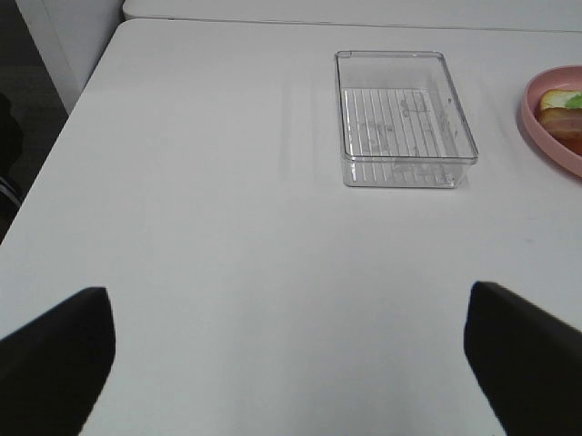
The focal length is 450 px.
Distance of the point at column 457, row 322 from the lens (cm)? 38 centimetres
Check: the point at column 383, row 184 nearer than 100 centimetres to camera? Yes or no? yes
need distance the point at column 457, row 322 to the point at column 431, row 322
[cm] 2 centimetres
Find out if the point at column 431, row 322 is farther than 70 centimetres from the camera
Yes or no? no
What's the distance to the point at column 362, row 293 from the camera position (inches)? 16 inches
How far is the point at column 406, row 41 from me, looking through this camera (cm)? 67 centimetres
